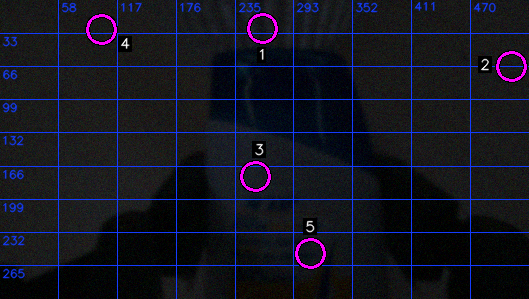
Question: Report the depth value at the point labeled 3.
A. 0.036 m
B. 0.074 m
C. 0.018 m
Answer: B

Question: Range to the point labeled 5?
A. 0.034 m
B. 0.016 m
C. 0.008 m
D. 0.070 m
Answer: D

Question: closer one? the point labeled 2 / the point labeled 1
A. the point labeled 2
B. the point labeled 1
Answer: B

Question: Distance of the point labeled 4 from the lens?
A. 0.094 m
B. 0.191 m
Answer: B

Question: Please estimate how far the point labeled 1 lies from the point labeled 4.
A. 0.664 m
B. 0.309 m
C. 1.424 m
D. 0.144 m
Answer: D

